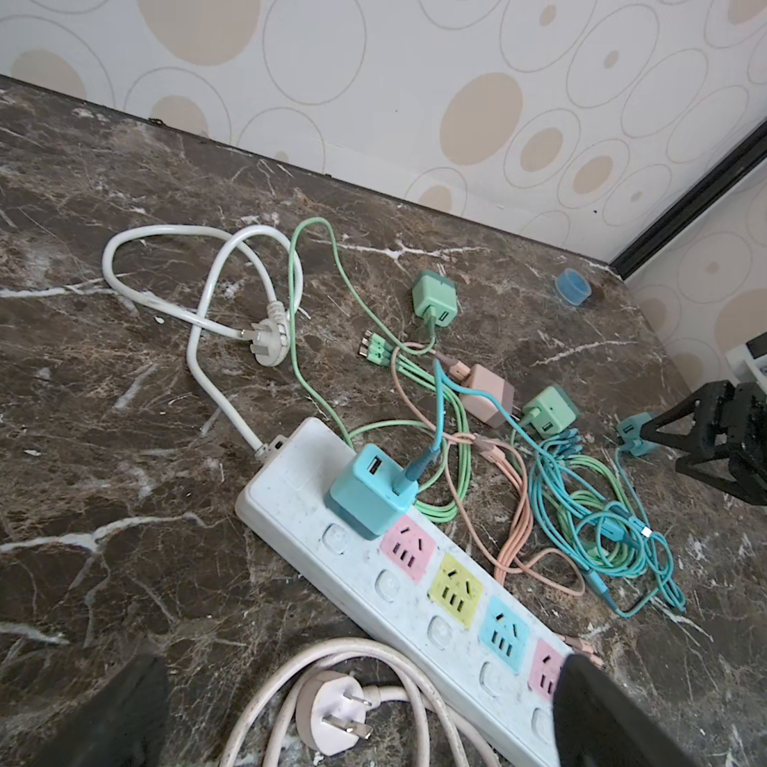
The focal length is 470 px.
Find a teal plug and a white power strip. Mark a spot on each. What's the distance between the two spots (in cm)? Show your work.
Teal plug: pixel (372, 493), depth ≈ 25.9 cm
White power strip: pixel (404, 583), depth ≈ 28.9 cm
Difference in the image plane ≈ 6.0 cm
Depth difference = 28.9 - 25.9 = 3.0 cm
Total distance = √(difference in the image plane² + depth difference²) = √(6.0² + 3.0²) = 6.7 cm
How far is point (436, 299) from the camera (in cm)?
46.4
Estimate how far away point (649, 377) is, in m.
0.658
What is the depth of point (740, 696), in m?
0.426
